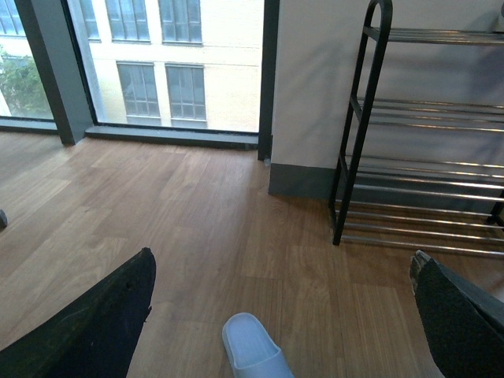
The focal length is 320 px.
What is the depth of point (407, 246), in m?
0.849
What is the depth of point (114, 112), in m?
1.555
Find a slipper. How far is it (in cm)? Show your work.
Position in the image: (254, 356)
Edges: (228, 357), (273, 343)
Span in pixels = √((273 - 228)² + (357 - 343)²) = 47 px
Real span ≈ 8.8 cm
Distance from the camera = focal length × real span / span in pixels = 320 × 8.8 / 47 = 59.9 cm
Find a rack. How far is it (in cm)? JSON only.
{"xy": [483, 180], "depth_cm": 90.5}
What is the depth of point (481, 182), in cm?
91.2
